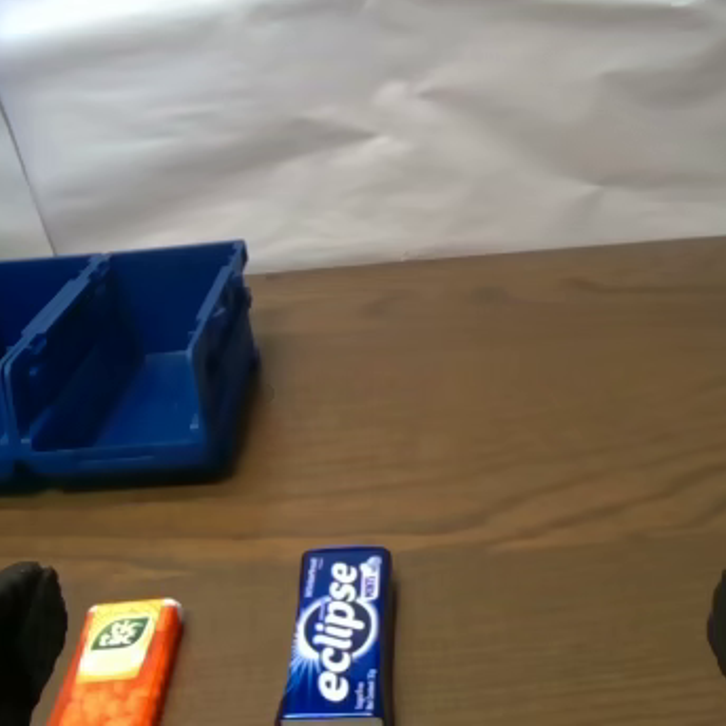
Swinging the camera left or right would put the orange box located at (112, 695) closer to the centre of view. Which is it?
Left
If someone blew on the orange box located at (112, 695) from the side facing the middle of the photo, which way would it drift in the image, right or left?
Left
